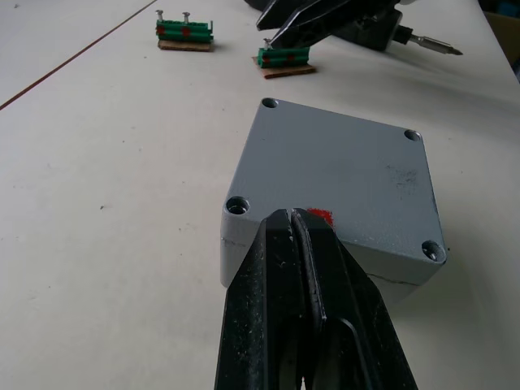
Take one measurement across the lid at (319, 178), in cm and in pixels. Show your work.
Physical size ≈ 7.4 cm
Edge pixels: (242, 154), (437, 217)
Size in pixels = √((437 − 242)² + (217 − 154)²) = 205 px
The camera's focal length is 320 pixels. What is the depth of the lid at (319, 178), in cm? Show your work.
Distance = focal length × physical size / size in pixels = 320 × 7.4 / 205 = 11.6 cm
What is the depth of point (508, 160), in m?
0.231
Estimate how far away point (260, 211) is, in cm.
10.5
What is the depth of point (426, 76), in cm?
29.7
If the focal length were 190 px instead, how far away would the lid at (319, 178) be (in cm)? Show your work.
Distance = focal length × physical size / size in pixels = 190 × 7.4 / 205 = 6.9 cm
